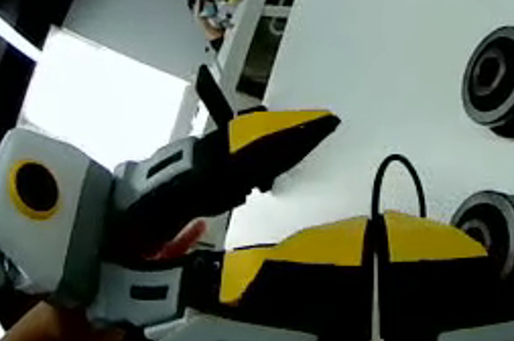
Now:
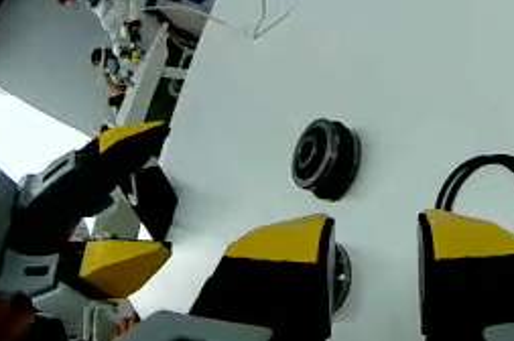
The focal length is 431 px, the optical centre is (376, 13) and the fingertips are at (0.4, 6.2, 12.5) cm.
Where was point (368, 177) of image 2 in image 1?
out of view
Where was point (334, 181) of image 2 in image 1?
out of view
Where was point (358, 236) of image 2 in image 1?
out of view
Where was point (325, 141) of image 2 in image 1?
out of view
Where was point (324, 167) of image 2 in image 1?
out of view
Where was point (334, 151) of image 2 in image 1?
out of view
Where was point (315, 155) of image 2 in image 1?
[505, 76]
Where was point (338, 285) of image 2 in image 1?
out of view
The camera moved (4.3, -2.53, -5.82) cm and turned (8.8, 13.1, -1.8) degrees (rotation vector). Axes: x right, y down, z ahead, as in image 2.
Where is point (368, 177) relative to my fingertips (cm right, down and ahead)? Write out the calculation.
Same point in image 1: out of view, so can't triangulate
Depth ≈ 20.5 cm
Right of the camera ≈ -0.4 cm
Down from the camera ≈ 8.2 cm
From the fingertips = (right, down, depth) − fingertips = (-0.4, 8.2, 20.5) − (0.4, 6.2, 12.5) = (-0.8, 2.0, 8.0) cm
Between the fingers? no
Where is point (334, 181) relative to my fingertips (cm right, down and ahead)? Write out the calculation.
Same point in image 1: out of view, so can't triangulate
Depth ≈ 21.0 cm
Right of the camera ≈ -2.2 cm
Down from the camera ≈ 8.7 cm
From the fingertips = (right, down, depth) − fingertips = (-2.2, 8.7, 21.0) − (0.4, 6.2, 12.5) = (-2.6, 2.5, 8.5) cm
Between the fingers? no
